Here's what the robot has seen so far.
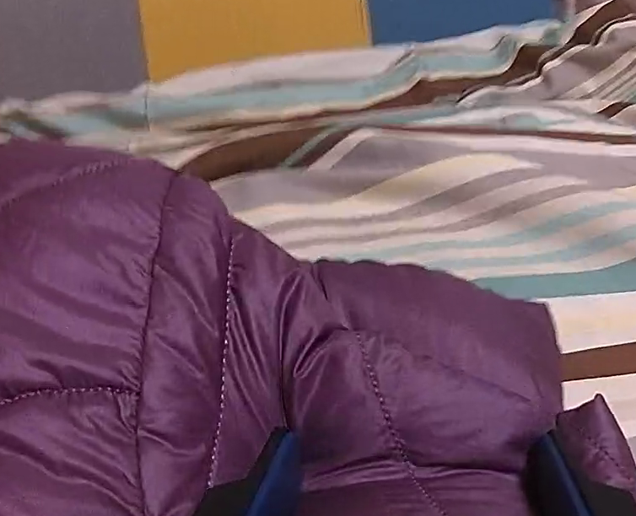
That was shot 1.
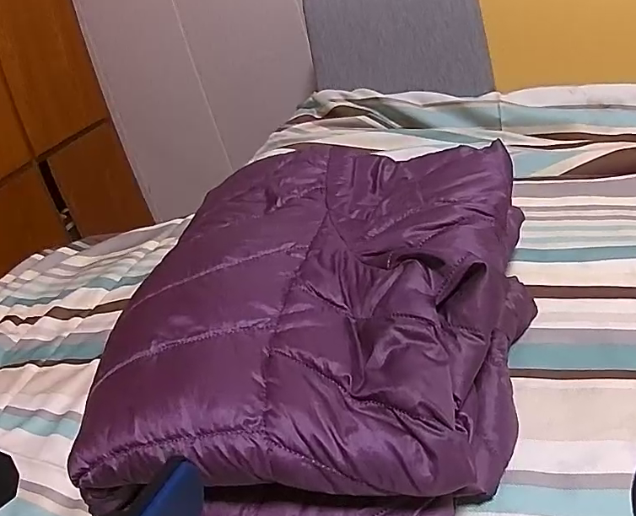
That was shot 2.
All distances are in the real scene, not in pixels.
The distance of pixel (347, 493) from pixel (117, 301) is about 0.447 meters.
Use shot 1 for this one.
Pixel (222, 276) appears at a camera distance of 0.140 meters.
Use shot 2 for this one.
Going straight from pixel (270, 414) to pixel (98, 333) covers 0.375 meters.
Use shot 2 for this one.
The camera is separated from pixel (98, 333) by 0.509 meters.
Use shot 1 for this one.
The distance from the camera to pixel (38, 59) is 0.798 meters.
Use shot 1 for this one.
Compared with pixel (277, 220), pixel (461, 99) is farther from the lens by 0.418 meters.
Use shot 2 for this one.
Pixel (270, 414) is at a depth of 0.201 meters.
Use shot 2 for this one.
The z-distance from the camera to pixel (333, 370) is 0.213 meters.
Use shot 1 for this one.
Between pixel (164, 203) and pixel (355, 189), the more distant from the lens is pixel (355, 189).
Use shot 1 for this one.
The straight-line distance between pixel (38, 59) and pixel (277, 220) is 0.778 meters.
